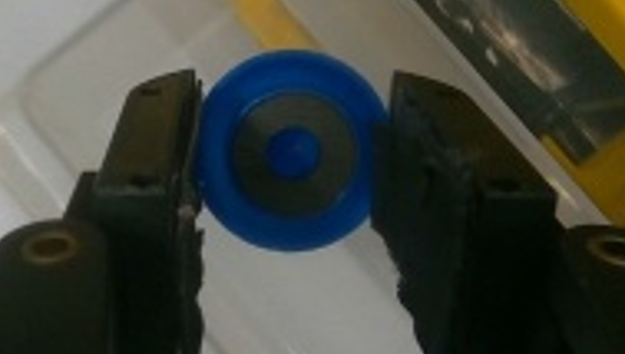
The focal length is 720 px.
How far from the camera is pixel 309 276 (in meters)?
0.33

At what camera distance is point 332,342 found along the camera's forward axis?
0.33m

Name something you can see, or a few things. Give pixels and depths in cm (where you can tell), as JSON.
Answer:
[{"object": "round blue wheel", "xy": [289, 150], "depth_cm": 8.8}, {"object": "open clear drawer", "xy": [90, 87]}]

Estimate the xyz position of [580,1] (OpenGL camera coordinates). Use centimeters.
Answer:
(4.6, 3.0, -12.7)

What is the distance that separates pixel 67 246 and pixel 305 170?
0.103 feet

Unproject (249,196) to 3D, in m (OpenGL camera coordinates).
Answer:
(-0.008, -0.002, -0.089)

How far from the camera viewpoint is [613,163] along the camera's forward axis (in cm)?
22.3

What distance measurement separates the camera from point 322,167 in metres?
0.09

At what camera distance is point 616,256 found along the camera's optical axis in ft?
0.25

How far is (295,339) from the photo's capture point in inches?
12.98

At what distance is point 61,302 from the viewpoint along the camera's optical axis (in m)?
0.06

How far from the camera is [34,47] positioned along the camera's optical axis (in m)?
0.31
